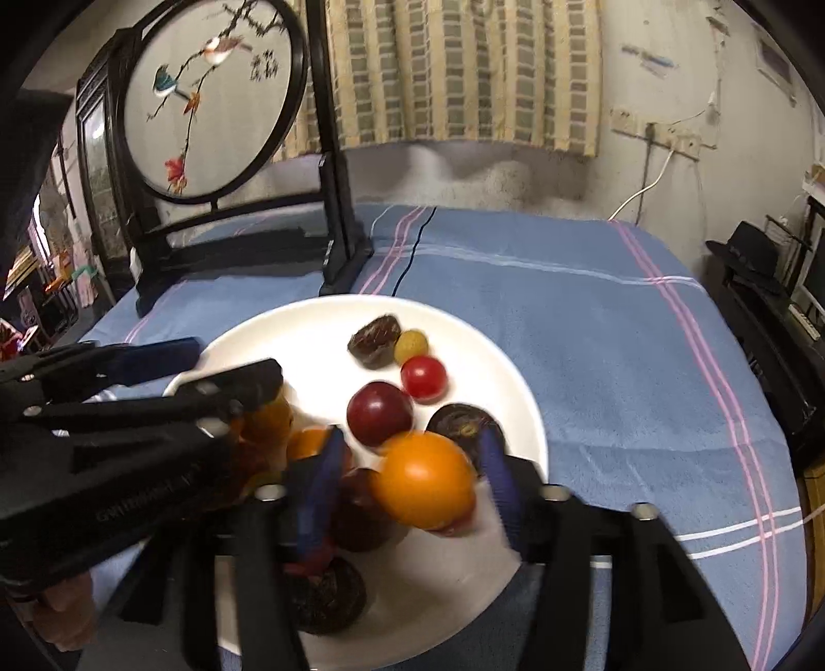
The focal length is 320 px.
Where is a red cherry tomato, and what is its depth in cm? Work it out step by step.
Location: (422, 373)
Edge pixels: (401, 379), (447, 379)
Size in pixels = 447 - 401 = 46 px
Real size ≈ 2.9 cm
Distance = focal length · real size / size in pixels = 320 · 2.9 / 46 = 20.2 cm
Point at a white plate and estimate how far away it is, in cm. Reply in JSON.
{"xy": [428, 586], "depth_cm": 11.9}
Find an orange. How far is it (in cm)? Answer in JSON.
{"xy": [425, 481], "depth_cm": 10.3}
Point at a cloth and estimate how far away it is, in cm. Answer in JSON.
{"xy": [654, 406], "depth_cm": 18.6}
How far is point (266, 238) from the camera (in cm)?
33.0
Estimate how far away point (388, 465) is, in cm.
11.2
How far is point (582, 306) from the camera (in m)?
0.283
